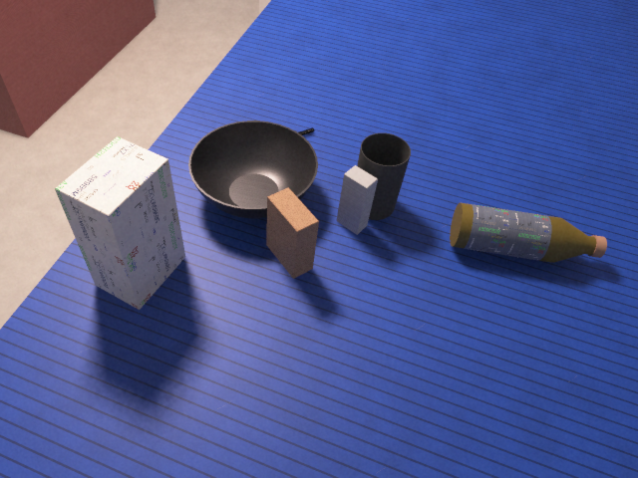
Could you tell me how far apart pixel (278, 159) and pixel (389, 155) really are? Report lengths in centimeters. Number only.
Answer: 18
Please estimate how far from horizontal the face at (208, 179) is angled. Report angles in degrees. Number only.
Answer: 48
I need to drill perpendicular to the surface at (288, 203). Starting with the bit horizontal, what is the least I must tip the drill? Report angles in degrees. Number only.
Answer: 90
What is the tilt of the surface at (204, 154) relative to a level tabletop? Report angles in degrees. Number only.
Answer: 65
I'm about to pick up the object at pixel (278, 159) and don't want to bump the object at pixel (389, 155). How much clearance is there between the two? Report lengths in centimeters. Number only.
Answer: 6
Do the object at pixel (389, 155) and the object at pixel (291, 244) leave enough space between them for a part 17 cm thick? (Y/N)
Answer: N
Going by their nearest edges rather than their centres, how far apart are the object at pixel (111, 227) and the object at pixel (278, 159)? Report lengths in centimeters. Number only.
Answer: 6
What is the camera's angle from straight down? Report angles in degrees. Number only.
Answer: 40
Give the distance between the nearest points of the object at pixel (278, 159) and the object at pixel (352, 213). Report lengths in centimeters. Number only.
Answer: 4
